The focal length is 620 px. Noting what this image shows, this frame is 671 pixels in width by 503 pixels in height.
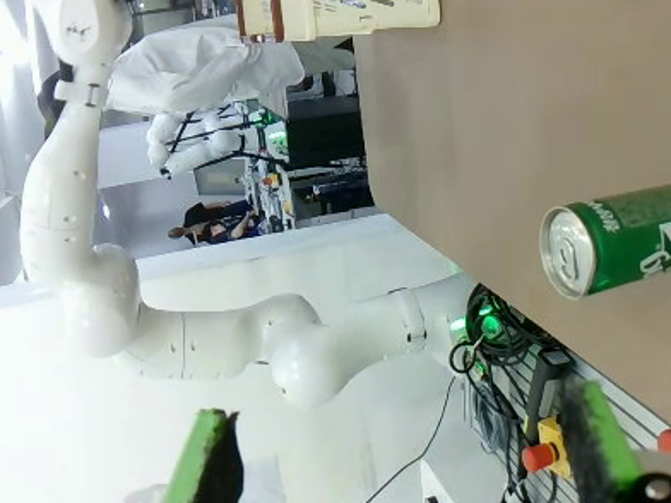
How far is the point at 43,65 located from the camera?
4462 mm

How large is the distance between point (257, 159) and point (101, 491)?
1755 millimetres

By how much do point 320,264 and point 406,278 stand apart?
12.33 inches

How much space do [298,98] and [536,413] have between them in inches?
120.42

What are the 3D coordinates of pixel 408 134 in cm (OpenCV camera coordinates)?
(10.8, -17.6, 90.8)

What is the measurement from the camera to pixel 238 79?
1.85m

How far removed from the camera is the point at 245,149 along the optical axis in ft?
9.66

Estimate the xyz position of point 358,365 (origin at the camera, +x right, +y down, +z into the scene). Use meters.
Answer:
(0.036, 0.189, 1.009)

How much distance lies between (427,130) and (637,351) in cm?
46.2

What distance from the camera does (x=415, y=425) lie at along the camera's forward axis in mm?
2338

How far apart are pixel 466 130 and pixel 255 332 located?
49.3 centimetres

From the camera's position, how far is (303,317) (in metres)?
1.01

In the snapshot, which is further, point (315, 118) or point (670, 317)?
point (315, 118)

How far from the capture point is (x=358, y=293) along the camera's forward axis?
83.94 inches

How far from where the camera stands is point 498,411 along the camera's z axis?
1042 mm

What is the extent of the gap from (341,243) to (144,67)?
2.841ft

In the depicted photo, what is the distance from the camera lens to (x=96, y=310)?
2.732ft

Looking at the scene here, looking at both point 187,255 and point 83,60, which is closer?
point 83,60

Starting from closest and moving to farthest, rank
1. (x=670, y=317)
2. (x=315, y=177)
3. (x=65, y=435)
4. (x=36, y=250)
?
(x=670, y=317) < (x=36, y=250) < (x=65, y=435) < (x=315, y=177)

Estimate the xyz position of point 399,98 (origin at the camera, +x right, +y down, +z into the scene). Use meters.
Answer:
(0.094, -0.232, 0.907)

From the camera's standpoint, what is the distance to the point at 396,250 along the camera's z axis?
212.5cm

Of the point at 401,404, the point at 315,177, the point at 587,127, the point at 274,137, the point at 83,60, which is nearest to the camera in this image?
the point at 587,127

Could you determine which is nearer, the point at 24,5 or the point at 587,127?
the point at 587,127
